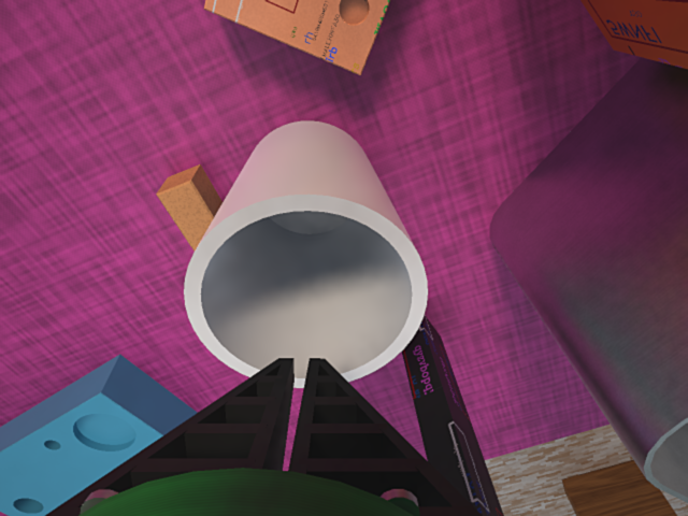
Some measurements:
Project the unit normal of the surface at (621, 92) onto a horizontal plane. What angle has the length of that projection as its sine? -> 90°
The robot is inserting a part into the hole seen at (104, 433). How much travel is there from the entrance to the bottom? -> 4 millimeters
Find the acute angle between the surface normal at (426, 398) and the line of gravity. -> 90°
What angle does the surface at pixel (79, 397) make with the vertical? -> 0°
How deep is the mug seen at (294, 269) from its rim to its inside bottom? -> 92 millimeters
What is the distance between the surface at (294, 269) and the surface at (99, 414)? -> 157 millimeters
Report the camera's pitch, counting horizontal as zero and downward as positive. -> 57°
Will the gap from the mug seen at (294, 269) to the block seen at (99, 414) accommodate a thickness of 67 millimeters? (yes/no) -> Yes
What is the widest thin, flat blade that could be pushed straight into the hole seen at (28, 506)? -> 18 millimeters
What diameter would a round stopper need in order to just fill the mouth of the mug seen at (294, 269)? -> 65 millimeters
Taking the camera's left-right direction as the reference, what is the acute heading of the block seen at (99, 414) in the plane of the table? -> 33°
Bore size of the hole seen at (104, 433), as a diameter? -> 35 millimeters
